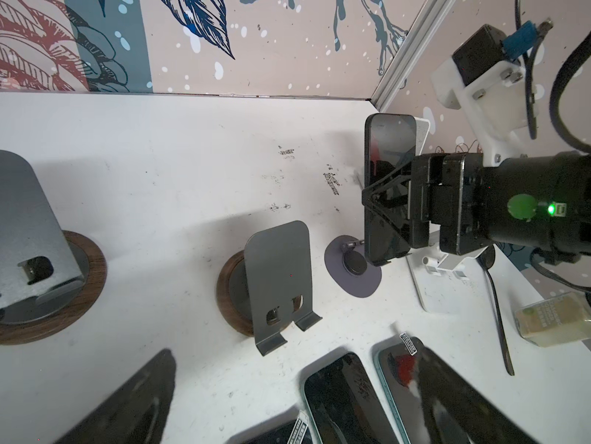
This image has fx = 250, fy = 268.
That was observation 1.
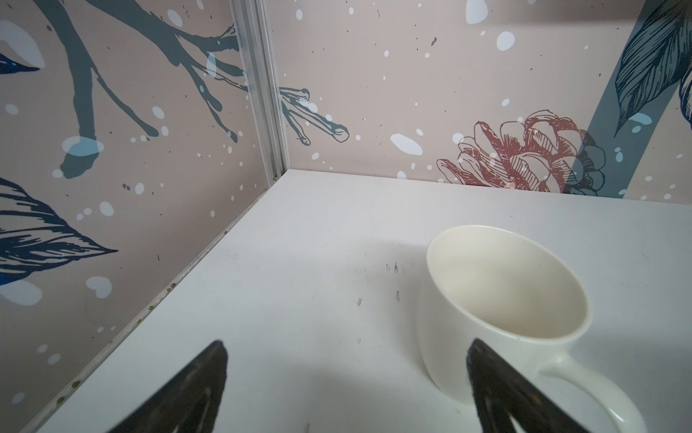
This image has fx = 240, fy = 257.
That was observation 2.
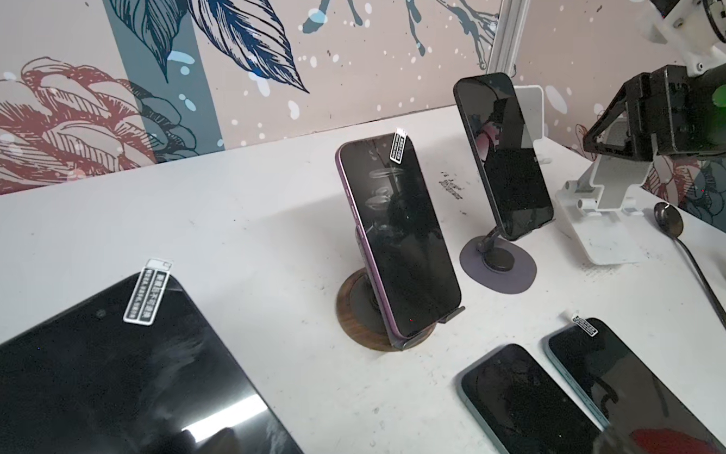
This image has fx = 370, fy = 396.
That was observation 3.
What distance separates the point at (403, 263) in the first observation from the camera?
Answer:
The z-distance from the camera to the point at (403, 263) in the first observation is 37.8 cm.
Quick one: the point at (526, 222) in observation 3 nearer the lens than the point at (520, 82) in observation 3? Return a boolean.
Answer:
true
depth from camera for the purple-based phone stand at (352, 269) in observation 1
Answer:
Measured from the camera, the purple-based phone stand at (352, 269) in observation 1 is 33.1 cm away.
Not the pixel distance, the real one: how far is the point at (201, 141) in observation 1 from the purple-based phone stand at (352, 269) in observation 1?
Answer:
Going straight from the point at (201, 141) in observation 1 to the purple-based phone stand at (352, 269) in observation 1 covers 28.1 cm.
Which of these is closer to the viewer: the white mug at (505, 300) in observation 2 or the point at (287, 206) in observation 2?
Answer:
Between the white mug at (505, 300) in observation 2 and the point at (287, 206) in observation 2, the one more in the foreground is the white mug at (505, 300) in observation 2.
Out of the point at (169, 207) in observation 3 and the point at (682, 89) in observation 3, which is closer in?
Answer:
Between the point at (169, 207) in observation 3 and the point at (682, 89) in observation 3, the one that comes first in depth is the point at (682, 89) in observation 3.
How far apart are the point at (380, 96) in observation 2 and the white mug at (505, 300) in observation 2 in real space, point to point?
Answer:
A straight line from the point at (380, 96) in observation 2 to the white mug at (505, 300) in observation 2 would be 36.9 cm long.
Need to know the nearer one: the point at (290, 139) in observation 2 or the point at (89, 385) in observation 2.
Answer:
In the comparison between the point at (290, 139) in observation 2 and the point at (89, 385) in observation 2, the closer to the camera is the point at (89, 385) in observation 2.
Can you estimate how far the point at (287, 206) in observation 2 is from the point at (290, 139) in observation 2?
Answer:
The distance separating the point at (290, 139) in observation 2 and the point at (287, 206) in observation 2 is roughly 18.7 cm.
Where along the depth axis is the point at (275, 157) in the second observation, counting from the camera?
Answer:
The scene depth at the point at (275, 157) in the second observation is 52.2 cm.
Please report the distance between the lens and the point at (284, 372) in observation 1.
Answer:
The point at (284, 372) in observation 1 has a depth from the camera of 24.4 cm.
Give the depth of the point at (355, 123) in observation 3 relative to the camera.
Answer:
Along the camera's viewing axis, the point at (355, 123) in observation 3 is 68.1 cm out.
